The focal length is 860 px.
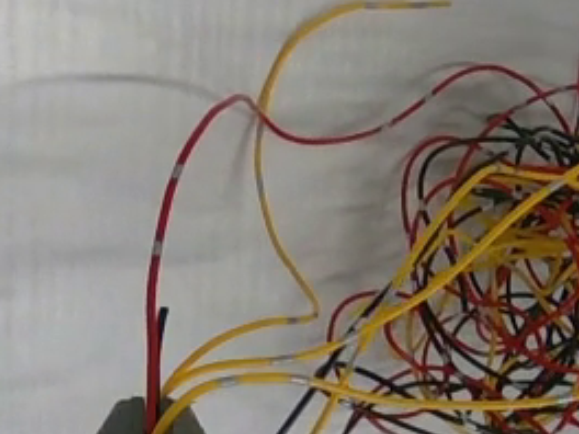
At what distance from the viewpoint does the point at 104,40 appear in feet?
0.597

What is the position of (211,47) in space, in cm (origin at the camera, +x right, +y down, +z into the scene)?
(-1.9, -3.8, 20.0)

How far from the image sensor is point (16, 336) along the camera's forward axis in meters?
0.184

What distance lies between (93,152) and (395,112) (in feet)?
0.296

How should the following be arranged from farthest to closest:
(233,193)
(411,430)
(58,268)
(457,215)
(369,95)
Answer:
(411,430), (457,215), (369,95), (233,193), (58,268)

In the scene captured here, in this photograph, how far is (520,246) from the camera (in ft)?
0.816

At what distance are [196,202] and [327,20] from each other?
0.055 meters

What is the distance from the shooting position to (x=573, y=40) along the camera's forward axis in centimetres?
27.9

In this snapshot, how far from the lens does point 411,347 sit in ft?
0.872

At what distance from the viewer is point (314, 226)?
0.233 m

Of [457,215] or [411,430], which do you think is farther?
[411,430]

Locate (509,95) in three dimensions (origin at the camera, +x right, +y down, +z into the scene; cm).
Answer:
(6.2, -3.5, 26.8)

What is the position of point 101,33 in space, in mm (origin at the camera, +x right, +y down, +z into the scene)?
(-41, -38, 181)

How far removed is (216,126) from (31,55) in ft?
0.161

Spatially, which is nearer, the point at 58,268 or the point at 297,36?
the point at 58,268

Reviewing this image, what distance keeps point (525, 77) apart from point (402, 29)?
0.054 m

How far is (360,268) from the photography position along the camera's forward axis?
0.248 meters

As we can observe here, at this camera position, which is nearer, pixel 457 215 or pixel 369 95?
pixel 369 95

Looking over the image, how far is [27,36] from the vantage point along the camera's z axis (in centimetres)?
17.1

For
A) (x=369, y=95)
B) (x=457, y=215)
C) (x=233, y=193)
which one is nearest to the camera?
(x=233, y=193)

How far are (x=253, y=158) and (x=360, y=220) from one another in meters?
0.043

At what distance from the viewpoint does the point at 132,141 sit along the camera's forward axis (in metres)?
0.192
